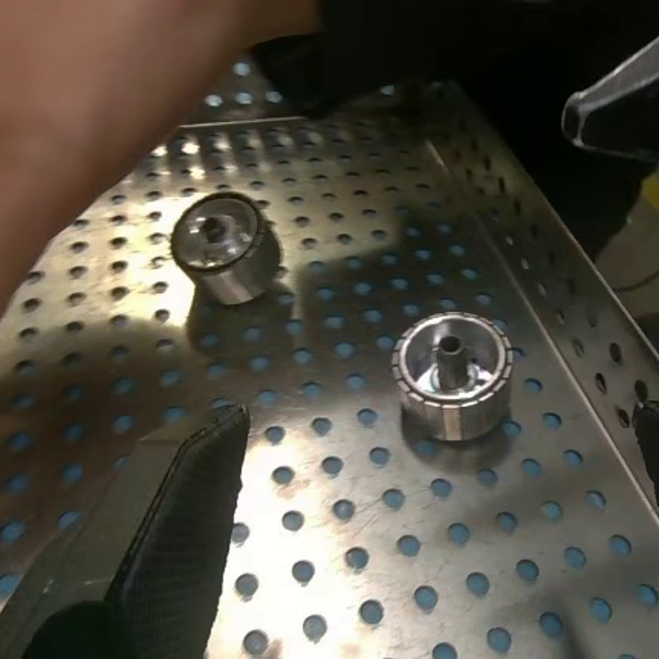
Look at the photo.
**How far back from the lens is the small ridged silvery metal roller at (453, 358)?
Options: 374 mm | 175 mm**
175 mm

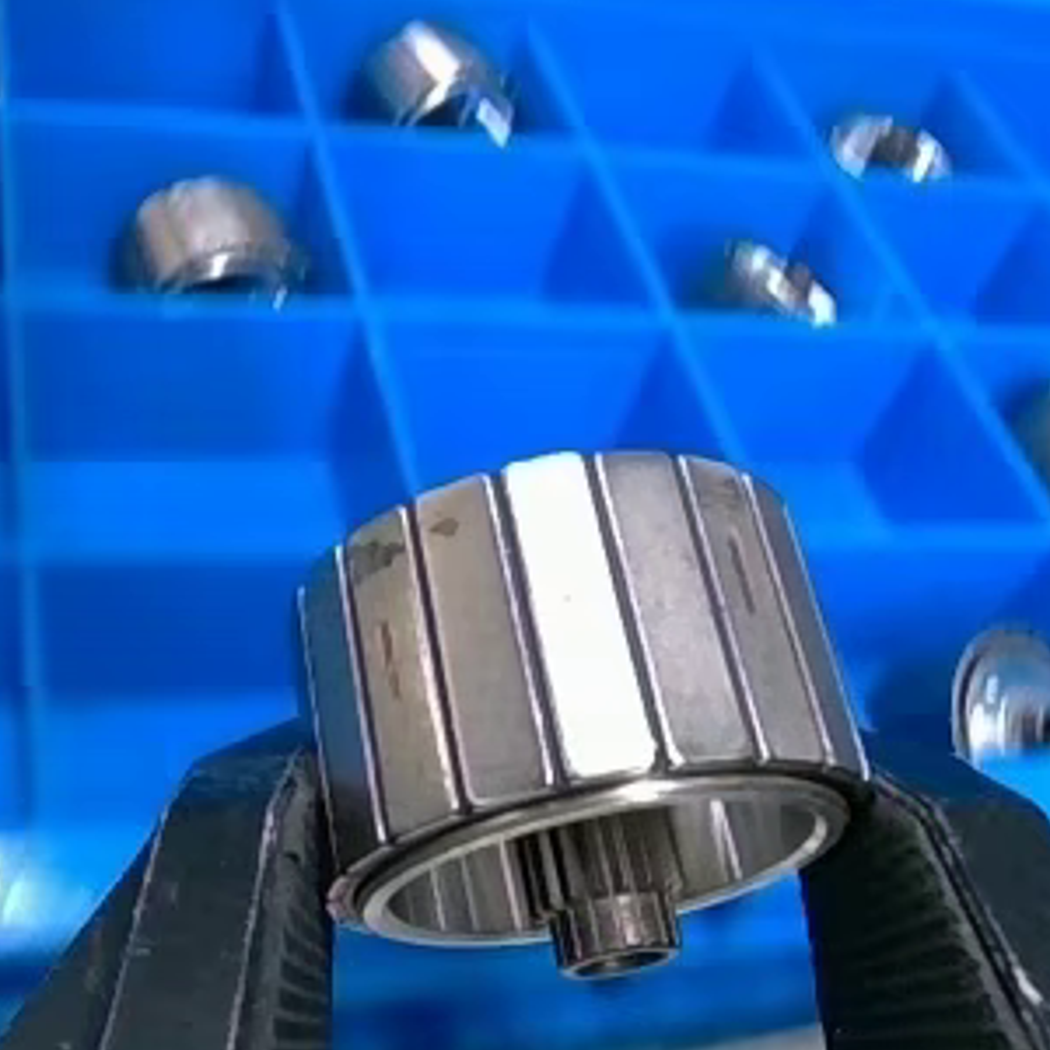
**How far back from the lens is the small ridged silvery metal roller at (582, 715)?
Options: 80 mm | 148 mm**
80 mm

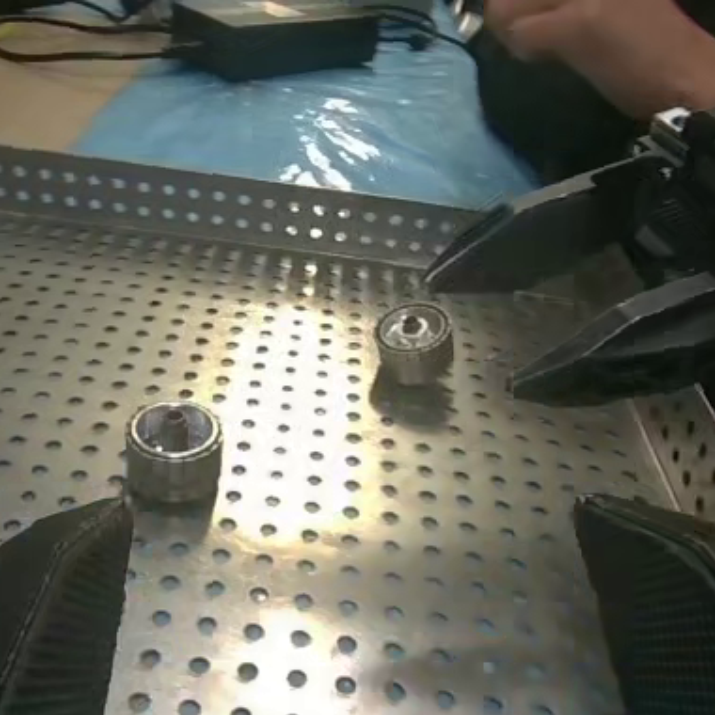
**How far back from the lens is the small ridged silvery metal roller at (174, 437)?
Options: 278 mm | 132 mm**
278 mm

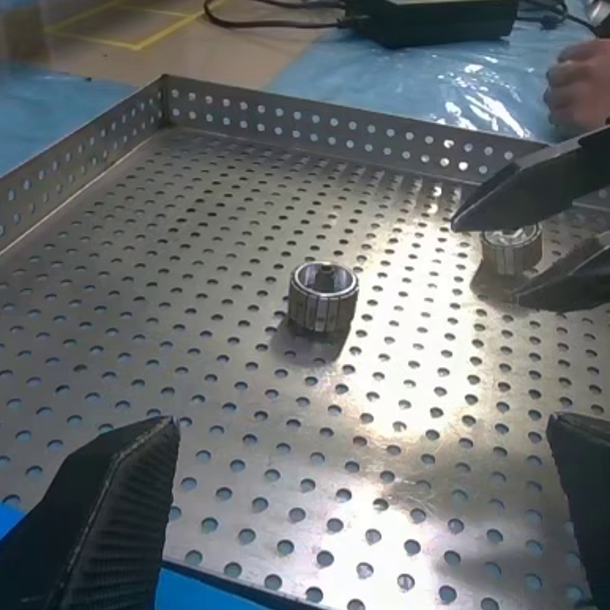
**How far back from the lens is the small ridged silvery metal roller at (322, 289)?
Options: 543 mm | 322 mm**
322 mm

